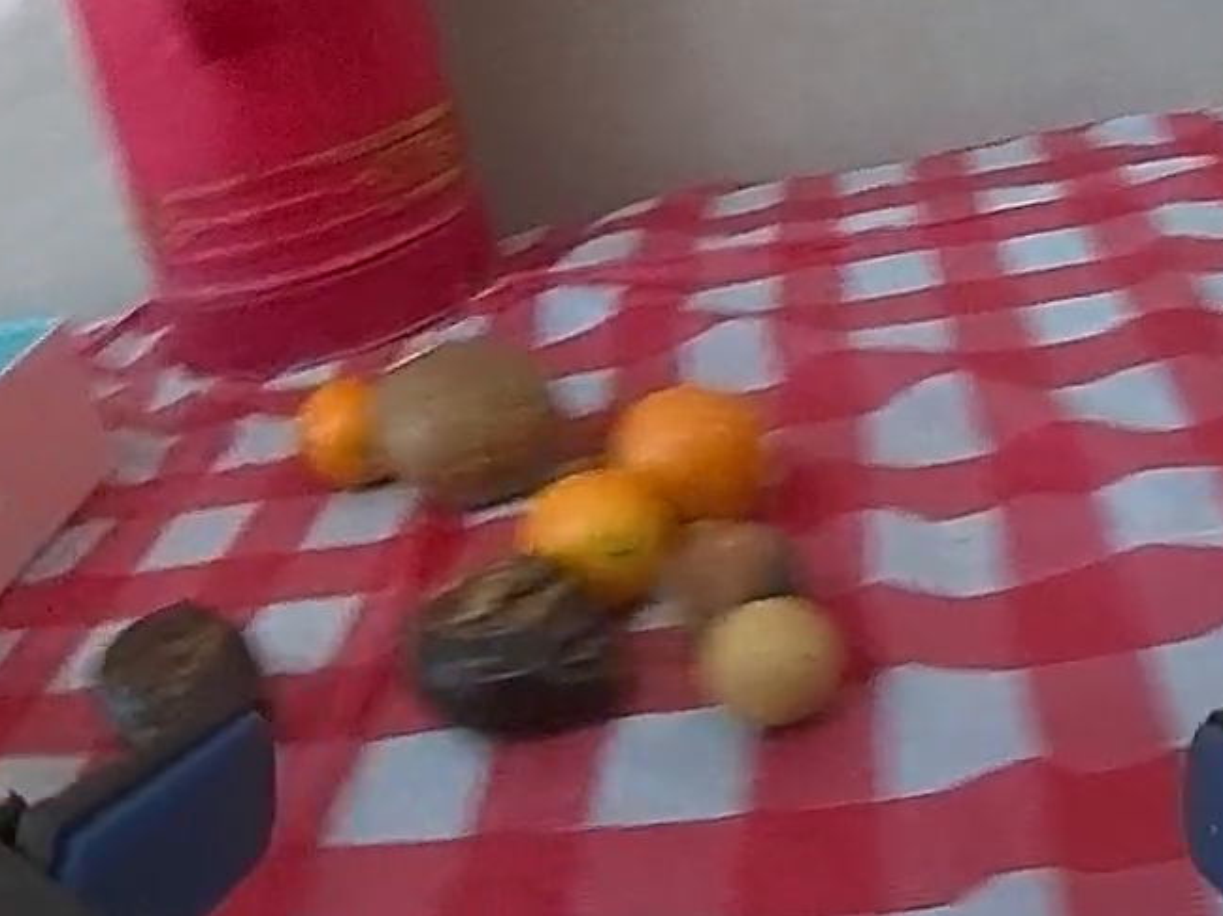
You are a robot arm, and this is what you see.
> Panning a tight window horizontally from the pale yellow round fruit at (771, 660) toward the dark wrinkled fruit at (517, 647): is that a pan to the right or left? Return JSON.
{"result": "left"}
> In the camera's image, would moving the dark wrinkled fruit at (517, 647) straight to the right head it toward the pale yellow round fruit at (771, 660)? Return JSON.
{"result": "yes"}
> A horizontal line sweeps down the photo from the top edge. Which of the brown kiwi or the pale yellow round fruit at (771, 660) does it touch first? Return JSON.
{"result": "the brown kiwi"}
